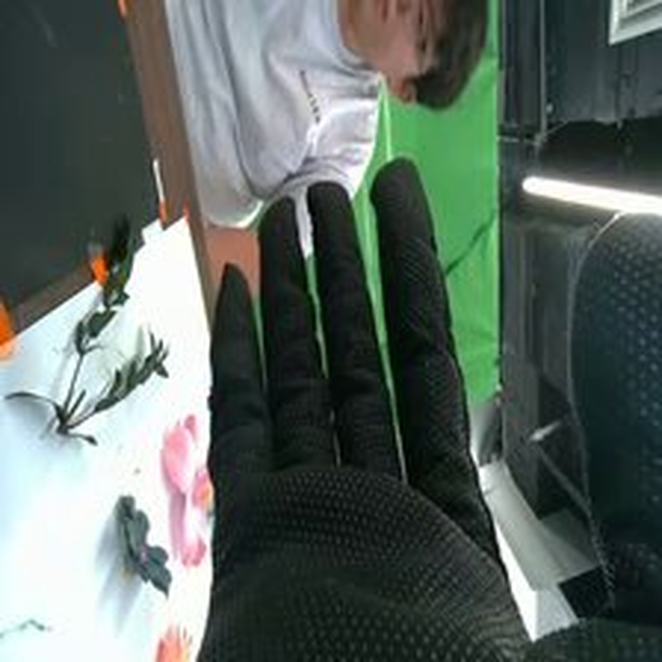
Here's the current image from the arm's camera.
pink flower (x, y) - (181, 489)
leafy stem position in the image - (122, 382)
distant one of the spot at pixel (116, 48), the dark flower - the spot at pixel (116, 48)
